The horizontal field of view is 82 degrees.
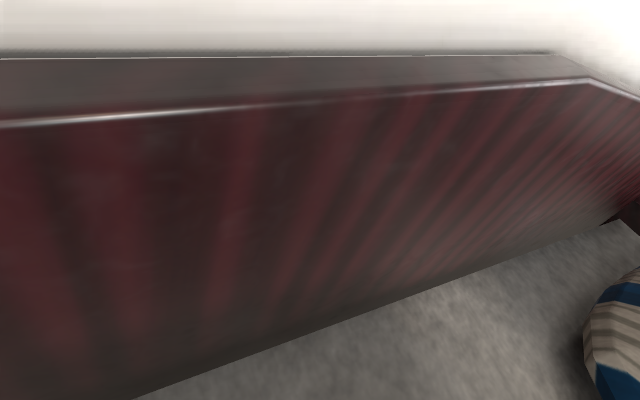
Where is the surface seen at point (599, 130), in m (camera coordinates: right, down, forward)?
(0.301, -0.075, 0.395)

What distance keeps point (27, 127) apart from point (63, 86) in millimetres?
21

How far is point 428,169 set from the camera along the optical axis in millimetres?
286

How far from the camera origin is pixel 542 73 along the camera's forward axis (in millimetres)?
272

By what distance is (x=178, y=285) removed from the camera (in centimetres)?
25.1

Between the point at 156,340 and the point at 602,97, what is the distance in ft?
1.448

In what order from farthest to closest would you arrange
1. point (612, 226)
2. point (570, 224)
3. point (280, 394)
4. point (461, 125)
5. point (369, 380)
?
point (612, 226) > point (570, 224) > point (369, 380) > point (280, 394) > point (461, 125)

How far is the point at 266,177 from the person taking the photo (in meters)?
0.205

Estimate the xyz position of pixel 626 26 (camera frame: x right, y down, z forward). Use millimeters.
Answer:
(286, -162, 343)

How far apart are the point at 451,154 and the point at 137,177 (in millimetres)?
220

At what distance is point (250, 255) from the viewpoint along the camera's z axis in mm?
263

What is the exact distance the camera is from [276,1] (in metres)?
0.178

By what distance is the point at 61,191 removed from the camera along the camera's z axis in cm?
15.3

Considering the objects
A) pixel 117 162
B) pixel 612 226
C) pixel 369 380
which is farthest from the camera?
pixel 612 226

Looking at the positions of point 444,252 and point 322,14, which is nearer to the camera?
point 322,14

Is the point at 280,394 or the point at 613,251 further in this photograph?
the point at 613,251

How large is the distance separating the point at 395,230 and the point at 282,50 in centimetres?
20.9

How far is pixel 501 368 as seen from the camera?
0.493 m

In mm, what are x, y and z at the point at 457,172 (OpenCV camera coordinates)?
(118, -24, 314)

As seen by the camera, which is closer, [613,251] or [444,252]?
[444,252]

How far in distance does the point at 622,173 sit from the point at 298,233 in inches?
24.57

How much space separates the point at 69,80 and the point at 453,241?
1.424ft

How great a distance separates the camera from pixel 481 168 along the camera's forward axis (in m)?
0.331
